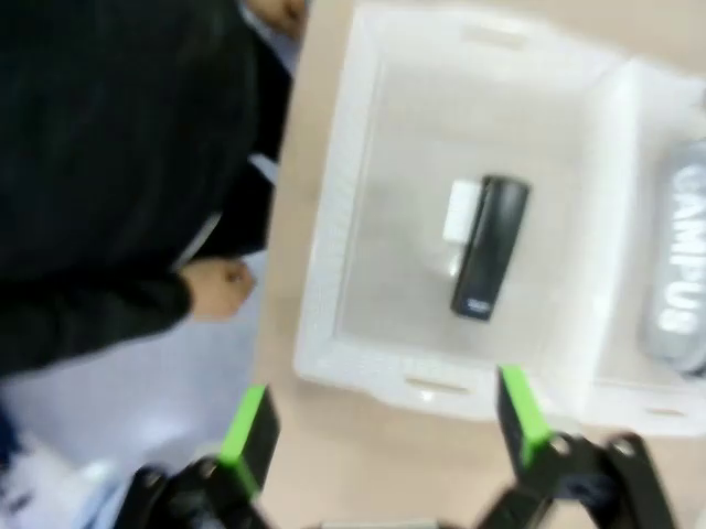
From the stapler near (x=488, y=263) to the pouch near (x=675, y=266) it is 19.0 centimeters.
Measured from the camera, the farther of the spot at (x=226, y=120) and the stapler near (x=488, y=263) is the spot at (x=226, y=120).
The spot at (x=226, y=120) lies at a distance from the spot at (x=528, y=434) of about 38.3 centimeters.
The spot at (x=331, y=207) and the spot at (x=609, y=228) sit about 20.3 centimeters from each other.
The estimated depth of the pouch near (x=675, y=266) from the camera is 27.7 centimeters.
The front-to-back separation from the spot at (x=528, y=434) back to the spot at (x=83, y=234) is 16.4 centimeters.
